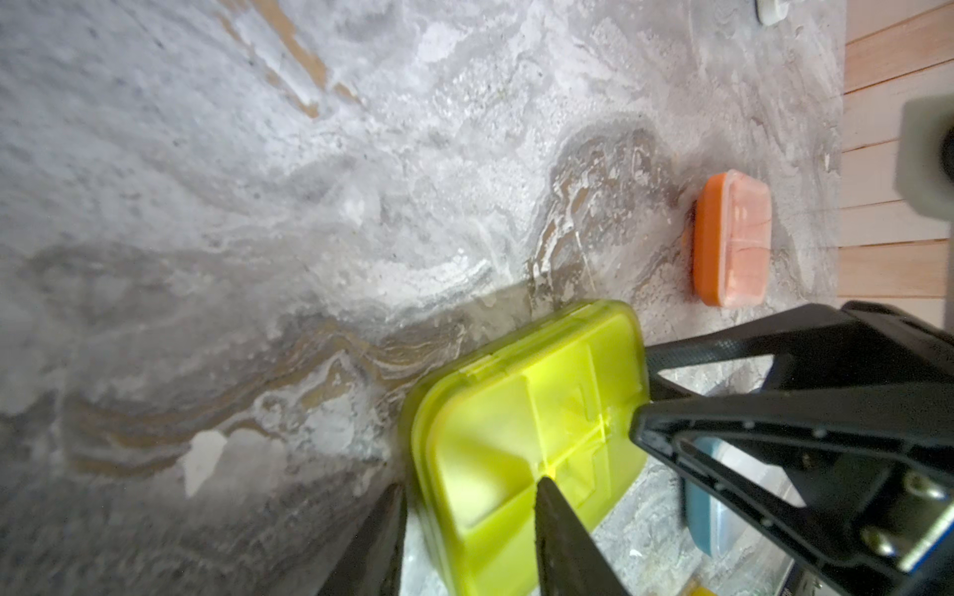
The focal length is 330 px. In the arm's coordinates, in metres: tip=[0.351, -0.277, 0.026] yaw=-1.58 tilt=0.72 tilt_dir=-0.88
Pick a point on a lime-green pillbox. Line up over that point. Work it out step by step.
Lime-green pillbox: pixel (516, 412)
Spot straight below the gripper: (468, 493)
Error right in the picture ≈ 0.010 m
Error up in the picture ≈ 0.023 m
Picture right, in the arm's axes = (cos(yaw), sin(yaw)) = (cos(-1.58), sin(-1.58)) = (-0.009, -1.000)
Picture up, in the arm's axes = (-sin(yaw), cos(yaw)) = (1.000, -0.009)
Move = error right × picture right + error up × picture up = 0.010 × (-0.009, -1.000) + 0.023 × (1.000, -0.009) = (0.023, -0.010) m
Target = tip + move = (0.351, -0.277) + (0.023, -0.010) = (0.374, -0.287) m
Distance to move = √(0.023² + (-0.010)²) = 0.025 m
Lined up before moving (within 0.02 m)? 0.025 ≥ 0.02, so no
